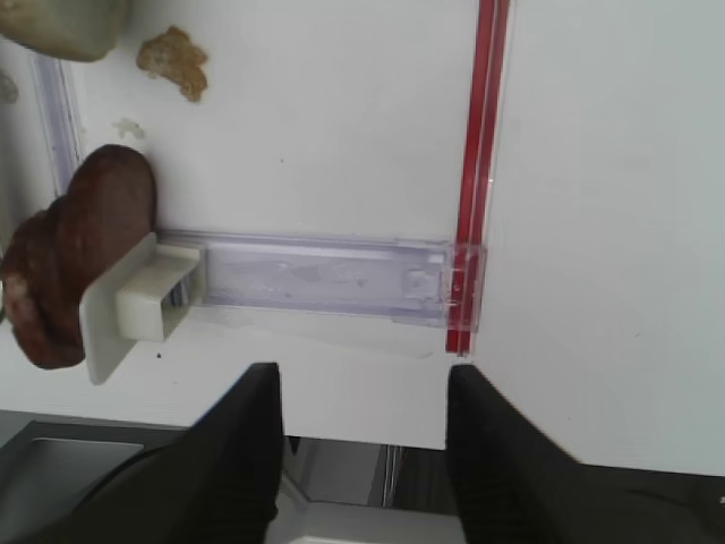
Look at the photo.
What's the camera's distance to the point at (300, 180)? In cm, please. Format: JSON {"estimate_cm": 22.0}
So how far is the point at (314, 390) from the point at (547, 357)? In cm, please. Format: JSON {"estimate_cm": 10.7}
How far apart, point to point, are the point at (662, 20) and the point at (352, 385)? In cm, please. Format: JSON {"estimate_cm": 18.8}
Quick one: depth of the point at (547, 357)? In cm, please. Format: JSON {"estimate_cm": 24.1}
Estimate how far from the lens the point at (314, 390) is. In cm, please. Format: JSON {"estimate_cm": 26.1}
Depth of the point at (570, 380) from the viewer? In cm, please. Format: JSON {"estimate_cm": 24.5}
Determine whether the point at (313, 516) is located at a distance greater than 10 cm from the camera. Format: JSON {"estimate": true}
